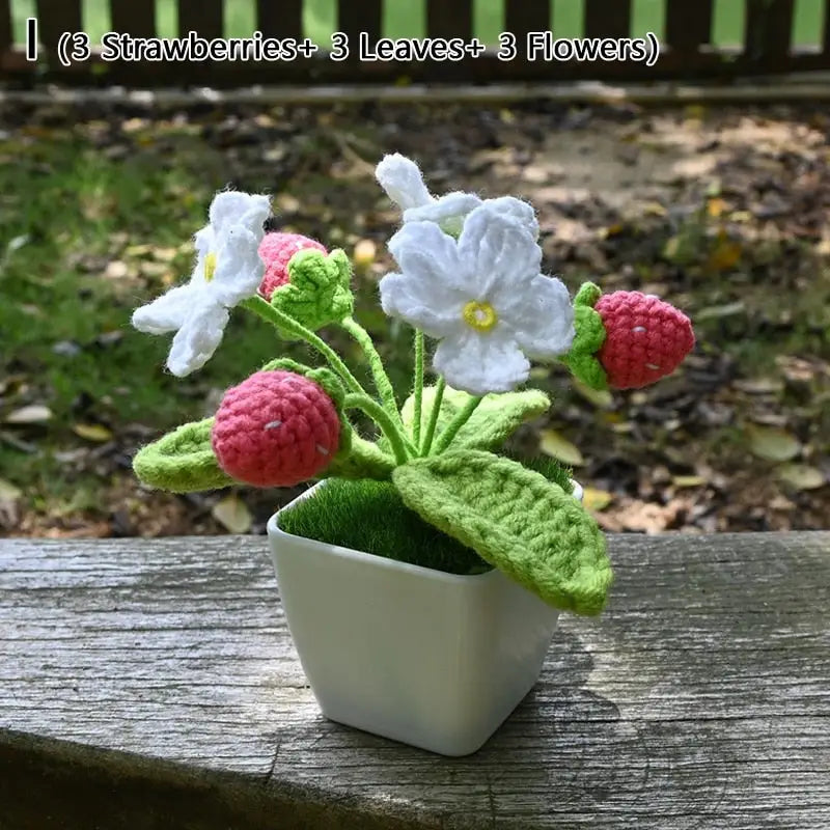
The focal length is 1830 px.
**What's the distance from my viewpoint to the white crochet flower at 479,299?
1. 822 millimetres
2. 467 millimetres**
2. 467 millimetres

**What's the distance from my viewpoint to the green crochet leaf at 513,523?
1. 302 millimetres
2. 195 millimetres
3. 125 millimetres
4. 470 millimetres**
4. 470 millimetres

**What's the distance from my viewpoint to the pink crochet strawberry at 275,430?
1. 947 millimetres
2. 4282 millimetres
3. 445 millimetres
4. 2013 millimetres**
3. 445 millimetres

